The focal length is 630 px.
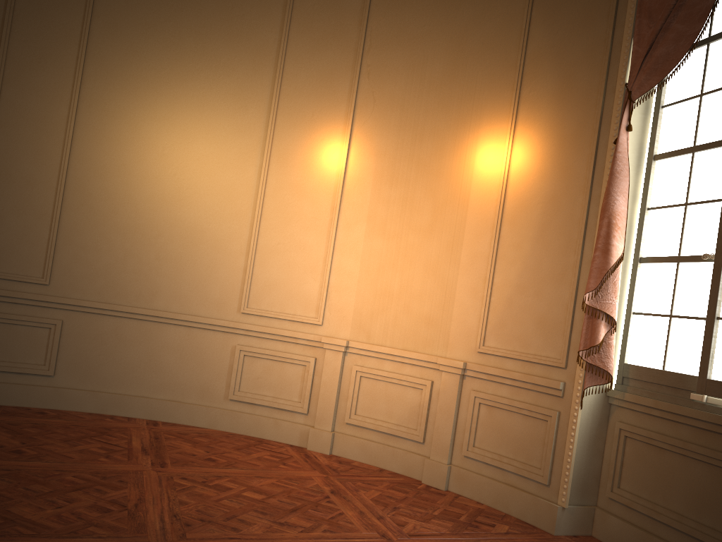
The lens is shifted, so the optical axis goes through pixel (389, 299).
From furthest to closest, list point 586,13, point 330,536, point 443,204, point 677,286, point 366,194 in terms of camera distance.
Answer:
point 366,194, point 443,204, point 586,13, point 677,286, point 330,536

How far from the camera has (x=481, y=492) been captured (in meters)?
4.10

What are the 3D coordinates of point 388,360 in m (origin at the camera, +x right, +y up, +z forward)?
(-0.01, -0.46, 4.71)

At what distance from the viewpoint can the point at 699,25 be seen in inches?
131

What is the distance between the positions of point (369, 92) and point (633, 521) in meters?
3.57

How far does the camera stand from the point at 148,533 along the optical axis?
112 inches

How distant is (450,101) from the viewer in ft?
15.2

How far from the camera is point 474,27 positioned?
459 centimetres

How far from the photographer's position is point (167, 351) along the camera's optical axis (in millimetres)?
5130

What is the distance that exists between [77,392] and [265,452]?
168 cm

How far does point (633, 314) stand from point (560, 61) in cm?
172

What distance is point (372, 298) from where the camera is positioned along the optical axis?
481cm

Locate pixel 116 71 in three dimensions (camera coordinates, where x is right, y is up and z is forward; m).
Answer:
(-2.21, 1.84, 5.06)

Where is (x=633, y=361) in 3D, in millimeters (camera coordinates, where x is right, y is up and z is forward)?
(1437, -364, 3688)

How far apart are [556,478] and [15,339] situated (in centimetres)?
415

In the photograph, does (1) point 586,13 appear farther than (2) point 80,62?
No

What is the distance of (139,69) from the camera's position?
510 cm

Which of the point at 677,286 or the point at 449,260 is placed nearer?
the point at 677,286

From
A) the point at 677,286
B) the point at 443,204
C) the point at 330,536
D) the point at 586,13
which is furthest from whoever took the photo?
the point at 443,204

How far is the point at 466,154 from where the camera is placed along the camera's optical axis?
4518 mm

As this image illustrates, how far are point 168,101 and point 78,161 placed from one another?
0.87m

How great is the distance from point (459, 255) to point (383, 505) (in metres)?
1.79

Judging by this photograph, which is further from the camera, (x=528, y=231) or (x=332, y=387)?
(x=332, y=387)
